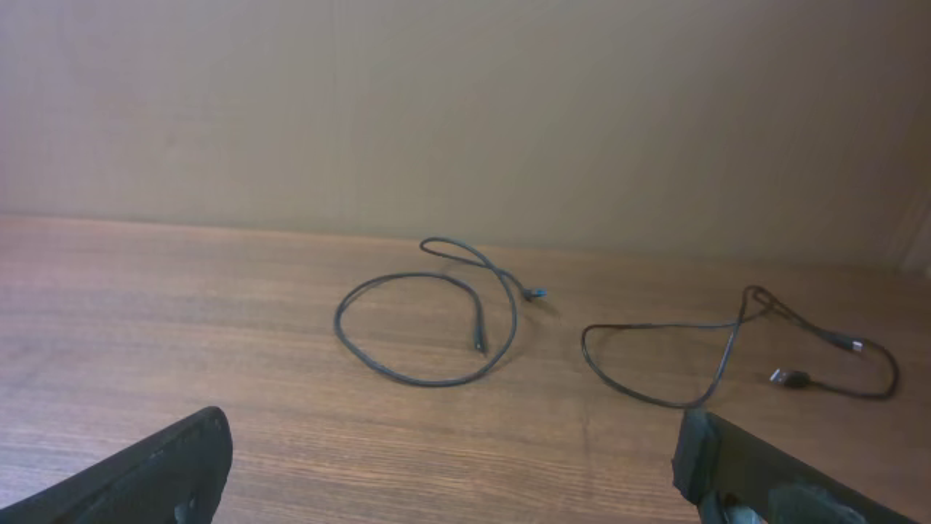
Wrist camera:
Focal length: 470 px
The along-axis distance from the fingertips to the small plug at x=790, y=379 works out to 9.6 in.
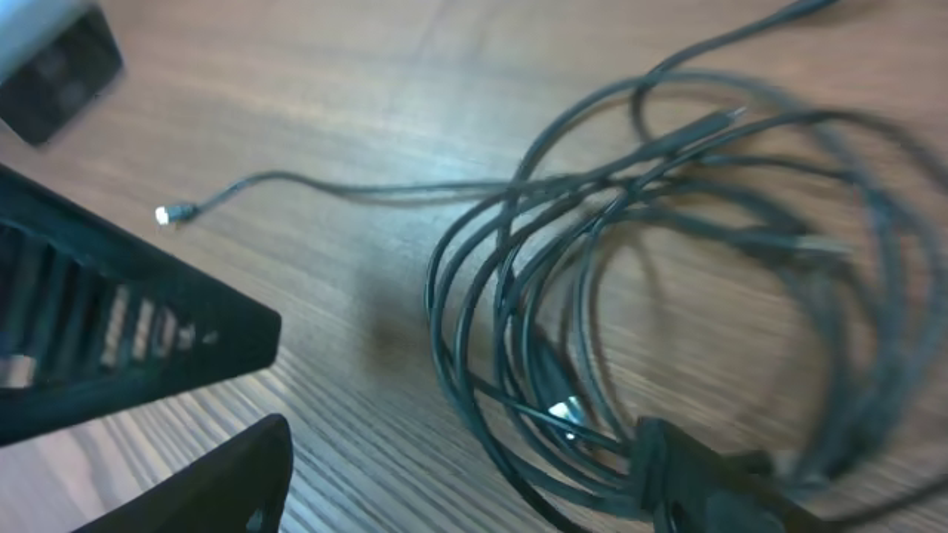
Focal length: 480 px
The along-axis distance from the fingertips to the small plug at x=172, y=213 works out to 9.4 in.
